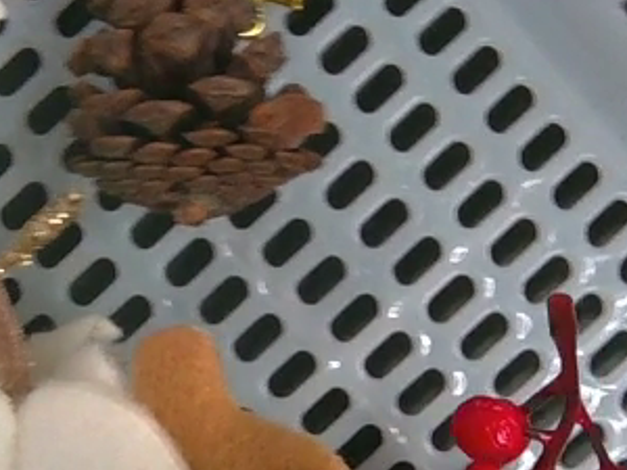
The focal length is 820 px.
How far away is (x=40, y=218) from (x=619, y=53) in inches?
4.24

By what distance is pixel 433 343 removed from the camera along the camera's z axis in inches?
6.12

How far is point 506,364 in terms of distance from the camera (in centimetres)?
15.6

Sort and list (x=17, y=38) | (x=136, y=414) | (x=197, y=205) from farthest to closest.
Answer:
1. (x=17, y=38)
2. (x=197, y=205)
3. (x=136, y=414)

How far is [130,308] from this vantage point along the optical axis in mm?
152

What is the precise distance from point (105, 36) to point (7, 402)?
5.5cm

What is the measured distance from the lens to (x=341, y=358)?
154 millimetres

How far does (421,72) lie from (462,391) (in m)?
0.060

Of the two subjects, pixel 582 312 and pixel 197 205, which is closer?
pixel 197 205

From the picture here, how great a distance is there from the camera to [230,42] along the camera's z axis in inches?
5.02

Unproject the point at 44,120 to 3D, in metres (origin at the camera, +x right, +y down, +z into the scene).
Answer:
(-0.050, -0.021, 0.151)

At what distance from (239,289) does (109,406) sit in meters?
0.051

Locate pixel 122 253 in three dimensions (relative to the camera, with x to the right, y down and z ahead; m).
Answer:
(-0.036, 0.004, 0.152)

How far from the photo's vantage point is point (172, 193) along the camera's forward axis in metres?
0.125

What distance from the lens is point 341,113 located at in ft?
0.506

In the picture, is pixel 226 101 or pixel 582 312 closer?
pixel 226 101

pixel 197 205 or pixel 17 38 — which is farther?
pixel 17 38

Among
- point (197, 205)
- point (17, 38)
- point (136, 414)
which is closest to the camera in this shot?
point (136, 414)

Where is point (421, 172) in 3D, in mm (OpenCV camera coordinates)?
(20, -11, 155)

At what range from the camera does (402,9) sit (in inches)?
6.19

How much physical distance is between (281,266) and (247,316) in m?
0.011

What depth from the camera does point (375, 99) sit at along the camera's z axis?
0.513 ft

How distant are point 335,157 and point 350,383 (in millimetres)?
42
